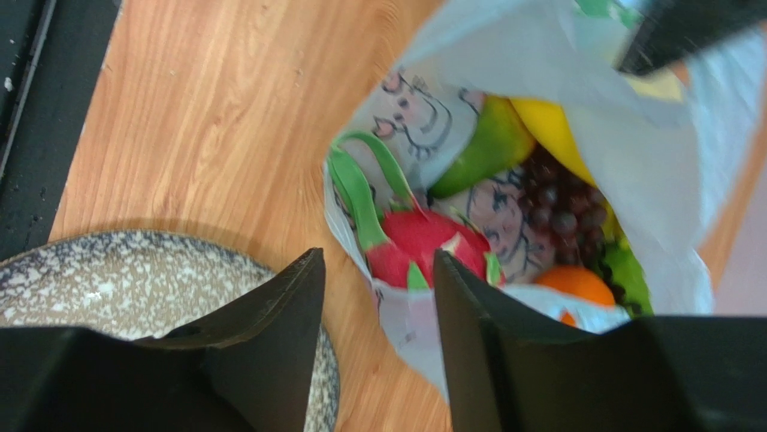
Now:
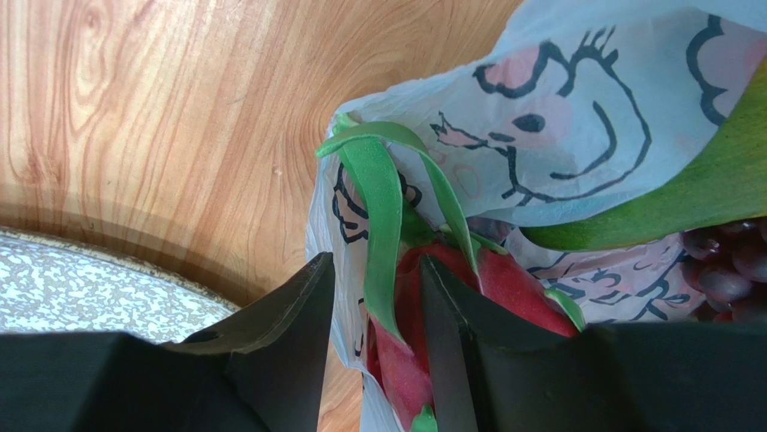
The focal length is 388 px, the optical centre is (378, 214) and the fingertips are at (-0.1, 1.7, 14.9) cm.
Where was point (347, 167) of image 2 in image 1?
[337, 182]
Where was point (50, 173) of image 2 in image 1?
[172, 207]
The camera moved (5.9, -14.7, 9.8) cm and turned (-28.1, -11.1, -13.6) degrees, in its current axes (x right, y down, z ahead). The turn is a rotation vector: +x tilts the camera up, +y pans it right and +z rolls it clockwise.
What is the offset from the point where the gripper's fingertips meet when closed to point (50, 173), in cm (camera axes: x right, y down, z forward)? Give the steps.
Same point in image 1: (172, 207)
Lens distortion: small
With the camera's turn undone = (172, 207) rotated by (28.1, 11.1, 13.6) degrees = (267, -38)
Shift in x = 267 - 50 = 217 px
Pixels from centre = 267 - 378 = -111 px
Depth = (focal length * move right - pixels from centre * move ahead) / shift = (388 * 5.9 - (-111) * 9.8) / 217 = (2289.2 - (-1087.8)) / 217 = 3377 / 217 = 15.6 cm
Right of the camera: about -13.4 cm
Down from the camera: about -1.7 cm
From the fingertips = (right, down, depth) - fingertips = (-13.4, -1.7, 15.6) - (-0.1, 1.7, 14.9) = (-13.3, -3.4, 0.7) cm
If I closed now, would that point be between the fingertips? no
